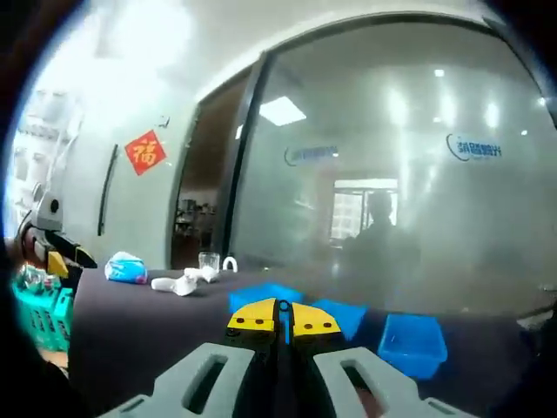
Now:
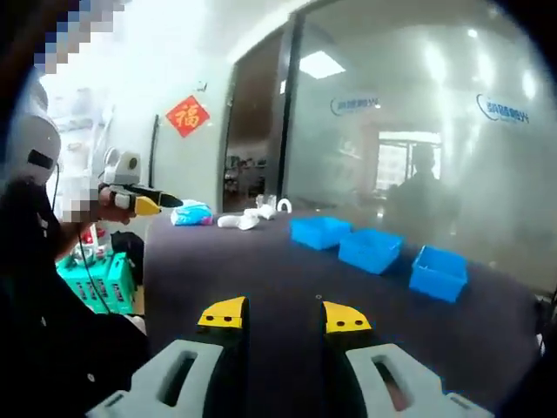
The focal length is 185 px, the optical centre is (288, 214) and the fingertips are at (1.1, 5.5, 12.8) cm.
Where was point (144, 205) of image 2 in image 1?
[54, 263]
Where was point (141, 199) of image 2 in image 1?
[52, 256]
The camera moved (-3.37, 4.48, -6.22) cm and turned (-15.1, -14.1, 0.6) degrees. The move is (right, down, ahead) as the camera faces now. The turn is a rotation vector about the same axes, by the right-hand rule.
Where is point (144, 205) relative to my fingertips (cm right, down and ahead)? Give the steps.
Same point in image 1: (54, 263)
Lens distortion: too large to triangulate
Estimated depth ≈ 22.0 cm
Right of the camera ≈ -22.2 cm
Down from the camera ≈ -1.3 cm
From the fingertips = (right, down, depth) − fingertips = (-22.2, -1.3, 22.0) − (1.1, 5.5, 12.8) = (-23.3, -6.8, 9.2) cm
Is that point where the fingertips would close? no
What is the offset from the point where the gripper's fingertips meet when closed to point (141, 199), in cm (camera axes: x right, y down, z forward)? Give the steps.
Same point in image 1: (52, 256)
Lens distortion: too large to triangulate
Estimated depth ≈ 21.7 cm
Right of the camera ≈ -22.6 cm
Down from the camera ≈ -2.2 cm
From the fingertips = (right, down, depth) − fingertips = (-22.6, -2.2, 21.7) − (1.1, 5.5, 12.8) = (-23.7, -7.7, 8.9) cm
Is that point where the fingertips would close? no
